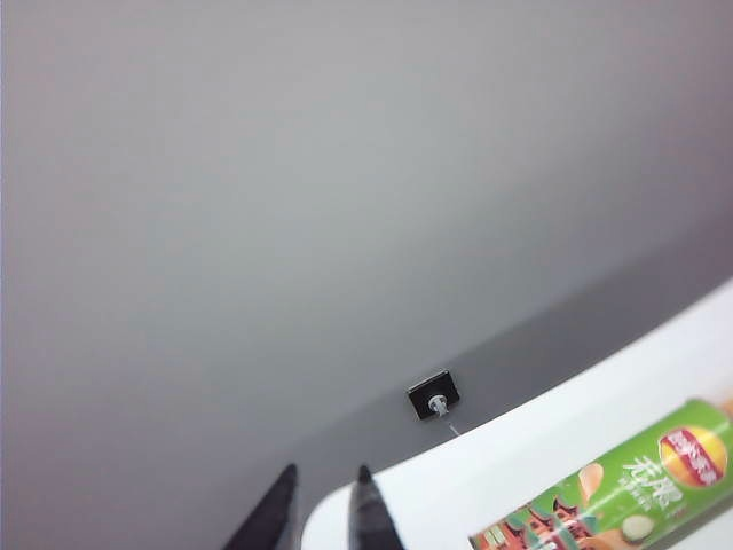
<question>I want to know how far the surface at column 617, row 325 is from the camera. Measure in m. Roughly is fine.</question>
<answer>1.03m</answer>
<question>Please determine how far apart the chip can at column 619, row 500 and the surface at column 117, row 111 are. Measure in m. Roughly is fine.</question>
<answer>0.63m</answer>
<question>Along the viewing direction, how far away is the chip can at column 619, row 500? Measure in m. Roughly is fine.</question>
<answer>0.36m</answer>
<question>Estimate depth: the surface at column 665, row 441. Measure in m. Roughly is fine.</question>
<answer>0.38m</answer>
<question>how far away is the small dark wall fitting at column 432, row 397 from the camera in this shot
Measure in m. Roughly is fine.</question>
<answer>0.98m</answer>
<question>need distance the small dark wall fitting at column 432, row 397 to the surface at column 617, row 325
Measure in m. Roughly is fine.</question>
<answer>0.40m</answer>
